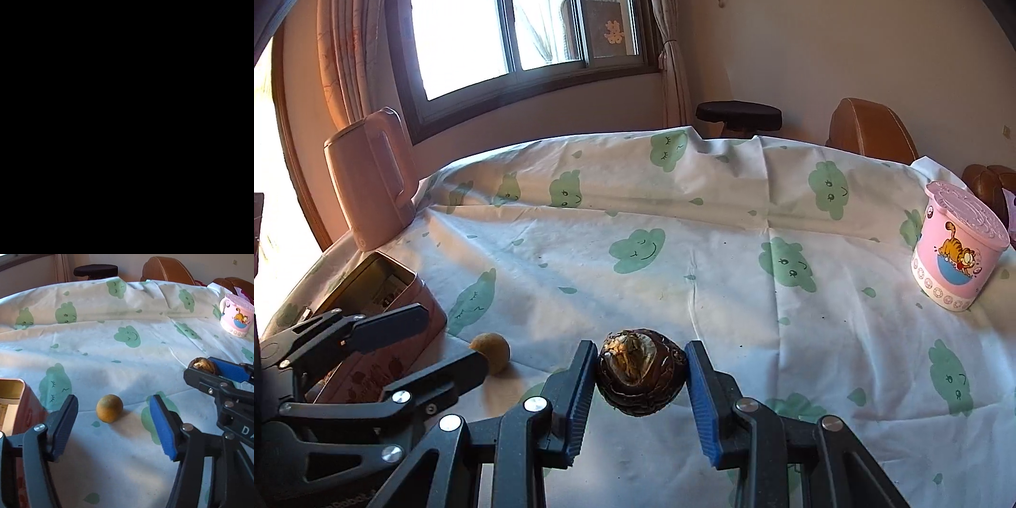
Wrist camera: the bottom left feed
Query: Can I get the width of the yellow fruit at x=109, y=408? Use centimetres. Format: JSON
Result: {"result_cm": 2.5}
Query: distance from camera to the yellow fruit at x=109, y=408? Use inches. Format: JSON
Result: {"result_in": 5.4}
